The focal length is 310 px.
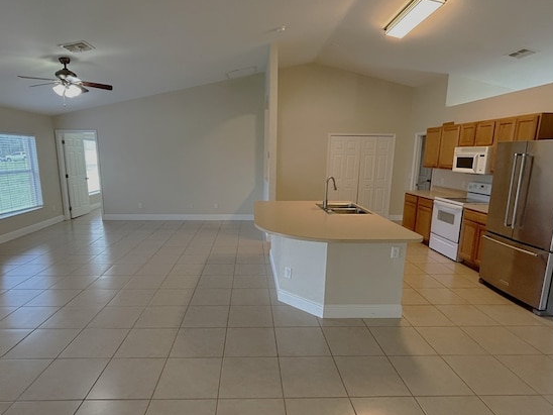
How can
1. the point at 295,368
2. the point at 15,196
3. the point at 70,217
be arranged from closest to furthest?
1. the point at 295,368
2. the point at 15,196
3. the point at 70,217

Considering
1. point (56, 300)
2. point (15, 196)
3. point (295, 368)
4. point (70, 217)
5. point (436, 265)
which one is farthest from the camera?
point (70, 217)

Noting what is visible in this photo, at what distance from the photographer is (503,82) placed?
5.20 m

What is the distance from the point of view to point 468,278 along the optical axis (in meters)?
4.18

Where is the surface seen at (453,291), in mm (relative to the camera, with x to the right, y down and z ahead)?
(2062, 985, 3764)

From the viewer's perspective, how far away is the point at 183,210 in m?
7.19

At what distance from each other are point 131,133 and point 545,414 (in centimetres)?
746

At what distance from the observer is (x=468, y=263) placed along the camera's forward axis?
4556 mm

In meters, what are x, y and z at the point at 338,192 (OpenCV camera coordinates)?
(1.38, -0.33, 7.16)

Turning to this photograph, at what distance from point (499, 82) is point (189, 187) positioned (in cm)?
602

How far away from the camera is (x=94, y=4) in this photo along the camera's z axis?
274 centimetres

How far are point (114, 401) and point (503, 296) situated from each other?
4012 millimetres

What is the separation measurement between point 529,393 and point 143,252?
15.5ft

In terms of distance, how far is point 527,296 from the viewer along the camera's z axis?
3.34 metres

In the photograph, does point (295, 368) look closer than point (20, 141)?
Yes

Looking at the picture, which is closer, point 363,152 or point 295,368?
point 295,368

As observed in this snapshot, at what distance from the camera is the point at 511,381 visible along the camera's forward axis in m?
2.27

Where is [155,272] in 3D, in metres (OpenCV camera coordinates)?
(-1.63, 0.87, 4.11)

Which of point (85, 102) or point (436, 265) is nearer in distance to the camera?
point (436, 265)

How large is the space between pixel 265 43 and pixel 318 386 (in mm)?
4658

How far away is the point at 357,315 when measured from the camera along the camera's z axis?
10.0 ft

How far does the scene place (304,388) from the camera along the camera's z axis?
2112mm

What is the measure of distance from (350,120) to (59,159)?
21.5 feet
